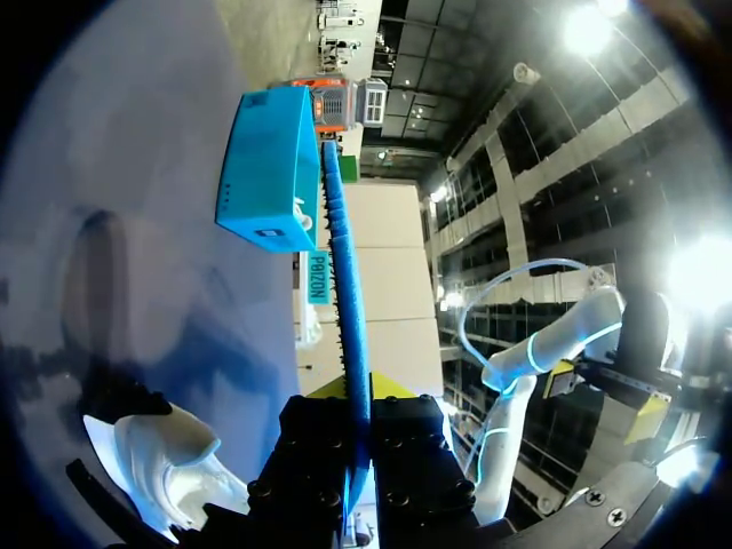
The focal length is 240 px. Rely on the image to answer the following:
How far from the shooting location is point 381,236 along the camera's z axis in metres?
2.582

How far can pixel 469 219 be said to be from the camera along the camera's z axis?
272.47 inches

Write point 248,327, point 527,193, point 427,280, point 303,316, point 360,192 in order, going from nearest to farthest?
point 248,327
point 303,316
point 427,280
point 360,192
point 527,193

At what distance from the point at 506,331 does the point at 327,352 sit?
5630 mm

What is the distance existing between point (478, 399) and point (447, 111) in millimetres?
9744

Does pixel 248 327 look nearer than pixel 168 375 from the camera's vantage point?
No

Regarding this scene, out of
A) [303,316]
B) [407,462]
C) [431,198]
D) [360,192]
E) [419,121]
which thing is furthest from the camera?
[431,198]

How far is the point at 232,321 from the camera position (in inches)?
16.21

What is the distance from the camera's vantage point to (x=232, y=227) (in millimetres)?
381

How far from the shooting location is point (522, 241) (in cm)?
493.3

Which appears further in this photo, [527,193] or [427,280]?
[527,193]

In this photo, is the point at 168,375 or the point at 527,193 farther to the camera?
the point at 527,193

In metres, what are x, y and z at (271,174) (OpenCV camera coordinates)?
(-0.151, -0.173, 0.349)

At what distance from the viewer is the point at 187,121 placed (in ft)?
0.675

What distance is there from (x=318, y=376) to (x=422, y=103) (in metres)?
8.519

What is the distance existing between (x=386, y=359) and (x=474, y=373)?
19.078ft

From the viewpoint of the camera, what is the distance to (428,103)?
641.5 centimetres

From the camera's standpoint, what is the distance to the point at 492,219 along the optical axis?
5975 millimetres

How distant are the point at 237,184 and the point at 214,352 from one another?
0.282 m

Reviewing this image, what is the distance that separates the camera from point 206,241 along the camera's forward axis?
317 millimetres

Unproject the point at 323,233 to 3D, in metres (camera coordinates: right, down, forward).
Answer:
(-0.429, -0.484, 2.481)

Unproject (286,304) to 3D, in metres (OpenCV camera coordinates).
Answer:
(-0.292, 0.093, 0.878)

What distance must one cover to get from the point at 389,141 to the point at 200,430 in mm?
9747
